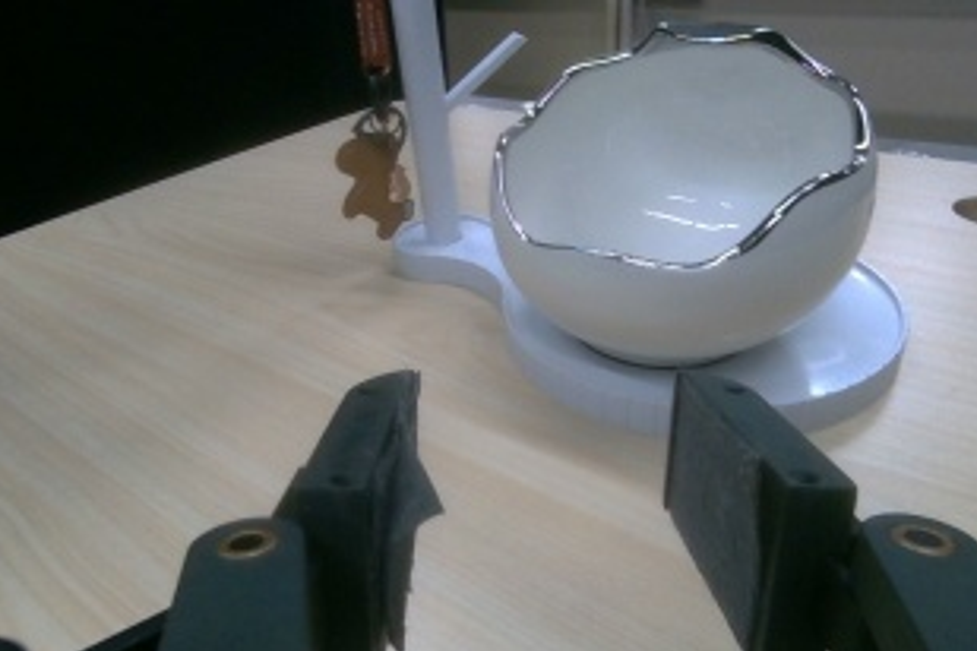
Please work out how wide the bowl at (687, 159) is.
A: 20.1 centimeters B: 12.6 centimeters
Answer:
B
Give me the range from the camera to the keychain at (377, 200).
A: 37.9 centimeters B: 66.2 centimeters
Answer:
A
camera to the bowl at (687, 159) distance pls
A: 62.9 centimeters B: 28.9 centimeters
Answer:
B
